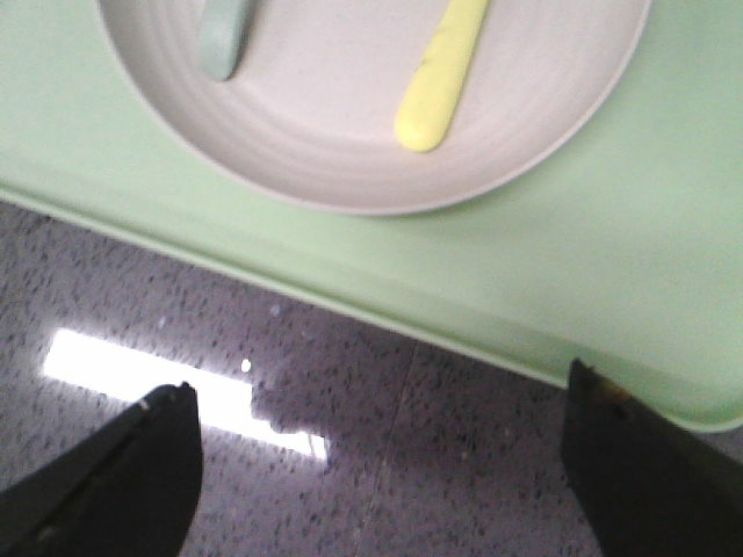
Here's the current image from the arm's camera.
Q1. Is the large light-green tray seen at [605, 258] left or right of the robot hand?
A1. right

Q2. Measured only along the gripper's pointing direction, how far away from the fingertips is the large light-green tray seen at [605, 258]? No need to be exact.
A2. 13 cm

